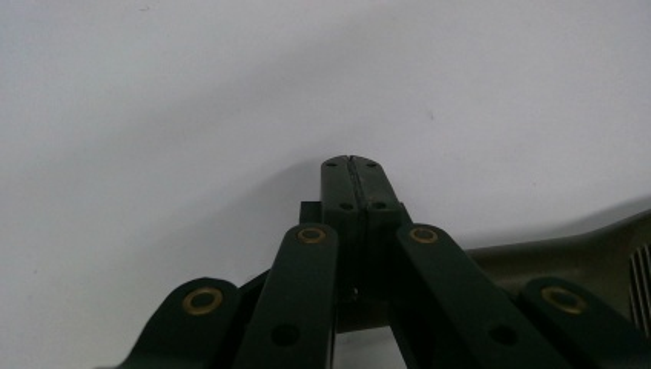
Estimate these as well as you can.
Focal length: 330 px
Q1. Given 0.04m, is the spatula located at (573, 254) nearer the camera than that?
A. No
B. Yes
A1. A

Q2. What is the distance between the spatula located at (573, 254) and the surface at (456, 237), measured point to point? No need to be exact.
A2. 0.03m

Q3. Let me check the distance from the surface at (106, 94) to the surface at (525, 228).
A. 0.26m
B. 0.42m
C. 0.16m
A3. C

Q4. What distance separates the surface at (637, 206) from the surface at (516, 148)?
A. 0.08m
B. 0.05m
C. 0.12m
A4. B

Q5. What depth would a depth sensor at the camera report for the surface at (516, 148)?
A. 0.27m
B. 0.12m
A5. B

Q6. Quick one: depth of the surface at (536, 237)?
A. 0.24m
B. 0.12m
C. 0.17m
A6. B

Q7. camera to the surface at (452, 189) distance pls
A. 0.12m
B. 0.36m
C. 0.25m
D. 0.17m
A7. A

